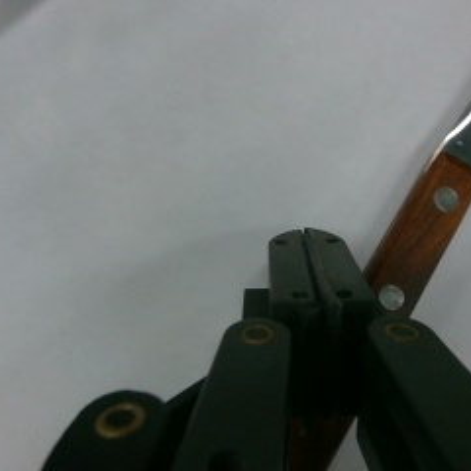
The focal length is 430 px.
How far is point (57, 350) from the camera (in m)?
0.113
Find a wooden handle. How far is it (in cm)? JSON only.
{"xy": [403, 263], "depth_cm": 9.5}
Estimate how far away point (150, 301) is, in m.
0.113
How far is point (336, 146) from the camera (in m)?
0.113
